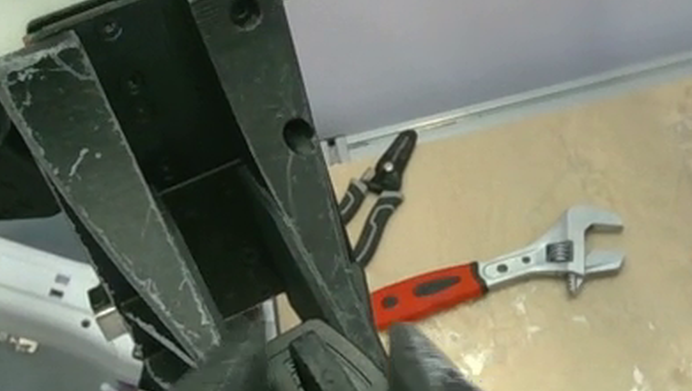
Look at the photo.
Checking: how far is the point at (314, 232) from my camera right now? Round it.
18 cm
Checking: how far is the point at (353, 356) from my camera right now? Round it.
13 cm
Checking: how far is the point at (34, 68) from my camera right now? Round it.
17 cm
Checking: how far is the point at (241, 138) from my camera right now? Round it.
19 cm
Checking: how far is the point at (494, 328) from my camera right now? Round it.
61 cm
Checking: how far is the point at (583, 232) from my camera right now? Round it.
63 cm
Need depth of the point at (250, 278) from the camera. Round it.
23 cm
Calculate the distance from the point at (241, 138) to the point at (34, 68). Round it.
5 cm
